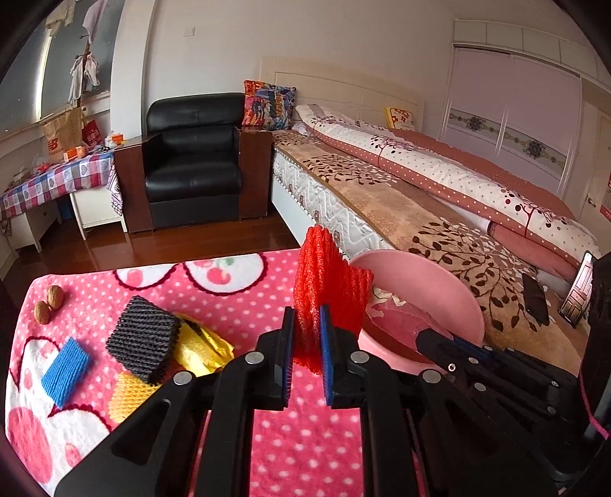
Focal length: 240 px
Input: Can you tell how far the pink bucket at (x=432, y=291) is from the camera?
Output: around 36.5 centimeters
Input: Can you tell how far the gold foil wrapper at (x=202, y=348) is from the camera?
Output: around 19.9 centimeters
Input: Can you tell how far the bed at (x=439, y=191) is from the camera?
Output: around 62.4 centimeters
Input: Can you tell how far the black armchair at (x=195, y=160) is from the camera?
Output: around 122.7 centimeters
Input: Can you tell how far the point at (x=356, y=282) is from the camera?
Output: around 15.8 centimeters
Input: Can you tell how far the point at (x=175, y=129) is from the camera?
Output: around 131.4 centimeters
